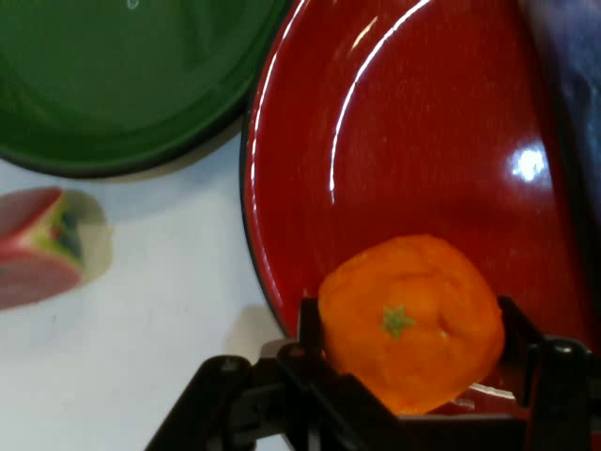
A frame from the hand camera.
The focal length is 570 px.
I'd like the distance from the camera to the watermelon slice seen at [38, 259].

About 22.1 cm

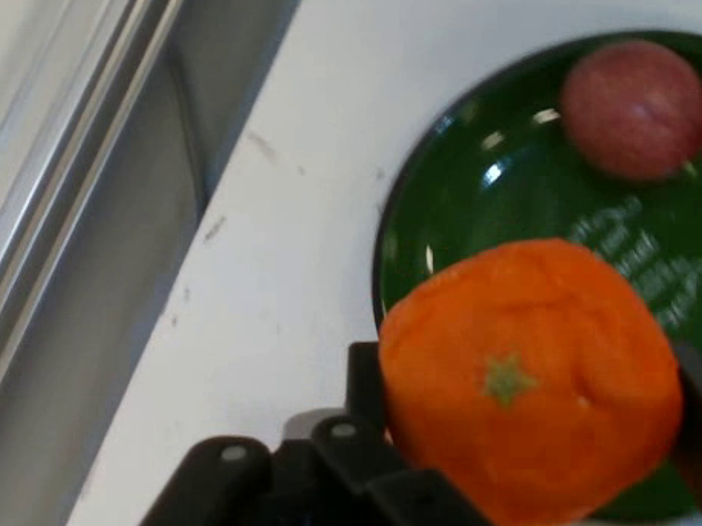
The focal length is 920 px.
I'd like the distance from the camera to the point at [37, 360].

About 67.5 cm

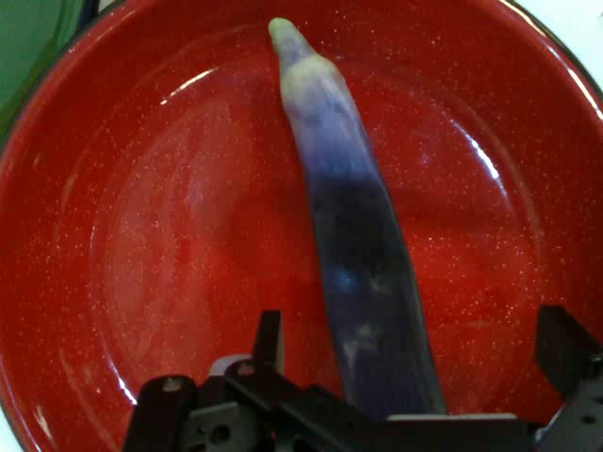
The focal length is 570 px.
I'd like the distance from the camera to the point at [407, 342].

About 21.2 cm

